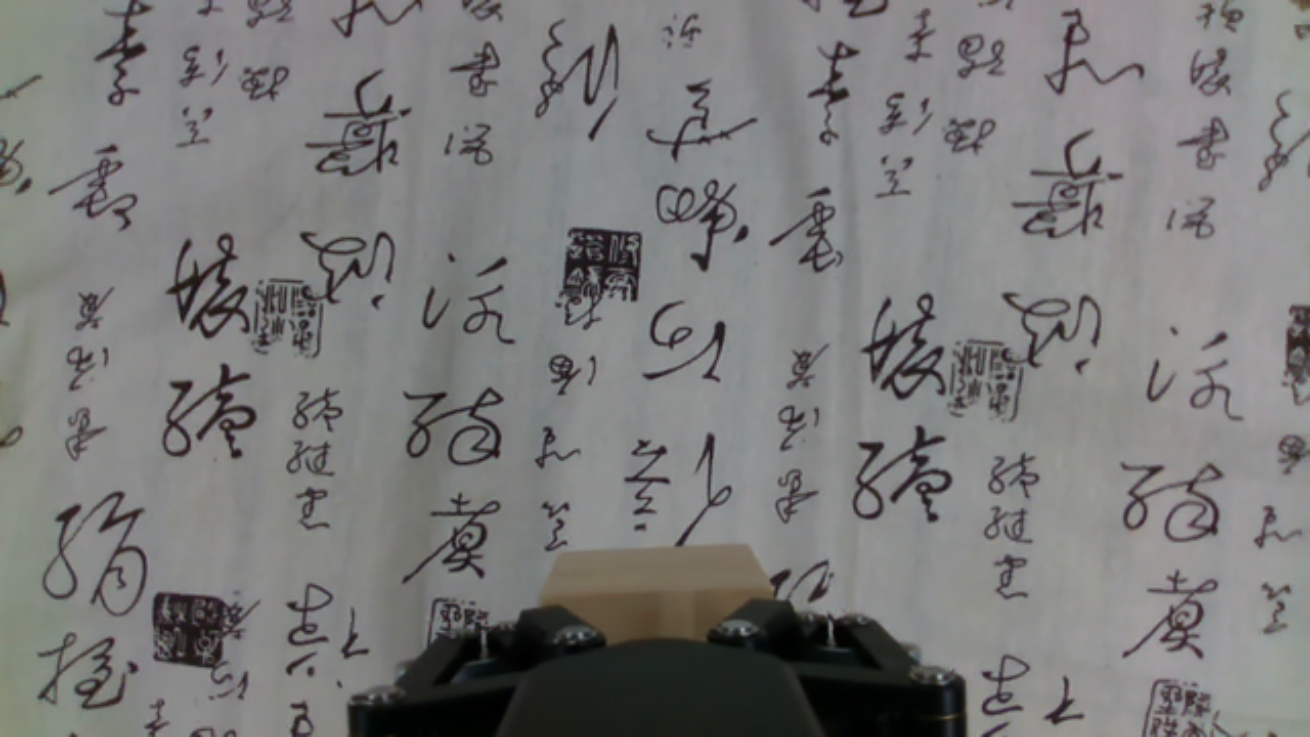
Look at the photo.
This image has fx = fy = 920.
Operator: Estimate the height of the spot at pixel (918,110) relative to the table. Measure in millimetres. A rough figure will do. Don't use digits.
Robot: zero millimetres
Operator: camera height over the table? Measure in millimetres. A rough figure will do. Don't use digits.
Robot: three hundred seventy-seven millimetres
